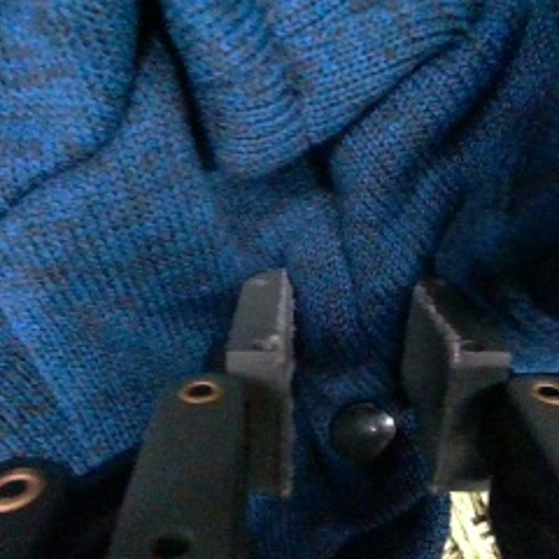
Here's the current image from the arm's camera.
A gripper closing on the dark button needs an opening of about 1.3 centimetres.
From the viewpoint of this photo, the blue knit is 9.2 centimetres away.
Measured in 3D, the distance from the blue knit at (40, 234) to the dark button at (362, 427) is 7.2 centimetres.
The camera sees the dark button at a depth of 10.3 centimetres.
